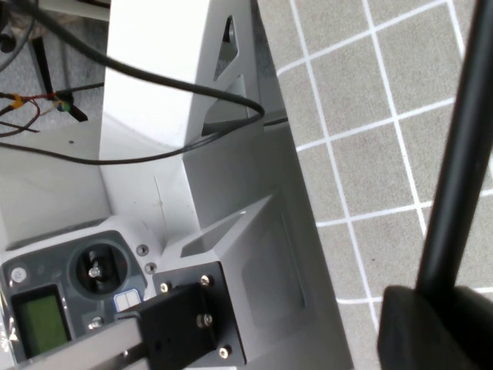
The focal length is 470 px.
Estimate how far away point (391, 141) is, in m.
0.244
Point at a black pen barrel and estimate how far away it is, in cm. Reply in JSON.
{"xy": [461, 169], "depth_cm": 8.9}
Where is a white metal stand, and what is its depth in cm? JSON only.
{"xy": [208, 177], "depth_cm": 47.2}
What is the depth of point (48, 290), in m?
0.421
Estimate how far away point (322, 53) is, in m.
0.262
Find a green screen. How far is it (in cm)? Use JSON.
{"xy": [41, 319], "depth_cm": 42.0}
